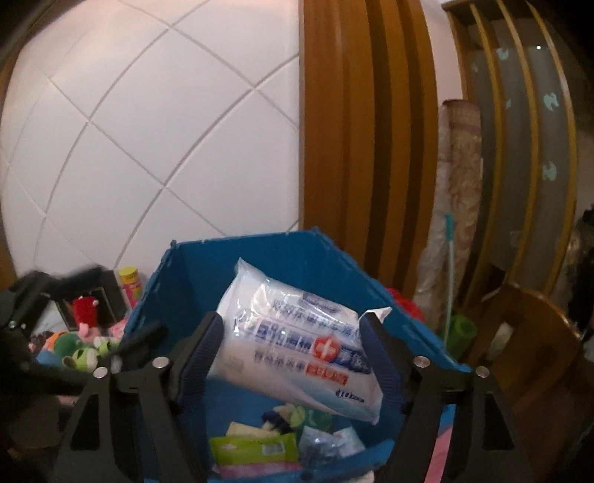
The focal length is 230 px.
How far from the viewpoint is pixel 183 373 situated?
6.9 centimetres

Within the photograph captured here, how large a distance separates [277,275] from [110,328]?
1.940 ft

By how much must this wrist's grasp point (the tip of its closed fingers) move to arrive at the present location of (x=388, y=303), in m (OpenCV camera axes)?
(0.144, 0.039, 0.190)

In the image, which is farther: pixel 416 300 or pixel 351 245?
pixel 416 300

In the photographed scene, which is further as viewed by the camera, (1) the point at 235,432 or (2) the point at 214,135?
(2) the point at 214,135

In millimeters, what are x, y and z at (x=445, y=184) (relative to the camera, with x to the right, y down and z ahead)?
(611, -276, 736)

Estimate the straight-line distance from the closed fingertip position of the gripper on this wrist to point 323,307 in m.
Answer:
0.018

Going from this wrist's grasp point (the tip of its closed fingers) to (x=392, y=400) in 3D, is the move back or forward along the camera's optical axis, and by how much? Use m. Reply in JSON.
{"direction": "back", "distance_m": 0.062}

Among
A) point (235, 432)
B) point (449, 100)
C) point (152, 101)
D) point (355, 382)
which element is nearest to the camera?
point (355, 382)

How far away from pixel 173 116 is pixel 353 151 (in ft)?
1.839

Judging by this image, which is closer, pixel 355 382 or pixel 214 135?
pixel 355 382

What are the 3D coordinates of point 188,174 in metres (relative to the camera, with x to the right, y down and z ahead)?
(-0.325, -0.249, 0.639)

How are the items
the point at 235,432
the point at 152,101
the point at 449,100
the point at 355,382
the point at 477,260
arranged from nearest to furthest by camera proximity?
the point at 355,382 < the point at 235,432 < the point at 152,101 < the point at 449,100 < the point at 477,260

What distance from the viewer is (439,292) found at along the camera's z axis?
90.7 centimetres

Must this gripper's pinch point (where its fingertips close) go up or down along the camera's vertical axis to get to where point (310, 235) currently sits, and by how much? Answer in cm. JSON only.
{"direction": "up", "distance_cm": 8.6}

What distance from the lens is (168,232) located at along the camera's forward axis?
2.267 ft

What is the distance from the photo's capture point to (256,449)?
28.5 centimetres

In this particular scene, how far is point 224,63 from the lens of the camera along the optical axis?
20.32 inches

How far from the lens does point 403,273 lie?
814mm

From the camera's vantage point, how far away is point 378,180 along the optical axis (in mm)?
639

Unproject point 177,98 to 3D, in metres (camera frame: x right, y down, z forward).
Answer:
(-0.358, -0.484, 0.529)

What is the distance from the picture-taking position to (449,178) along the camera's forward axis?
73.3 cm

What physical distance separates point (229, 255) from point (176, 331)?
10.25 inches

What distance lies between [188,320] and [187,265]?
0.154 m

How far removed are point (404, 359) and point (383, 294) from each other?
0.278 m

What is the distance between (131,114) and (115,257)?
50.8 centimetres

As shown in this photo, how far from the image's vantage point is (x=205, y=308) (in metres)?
0.639
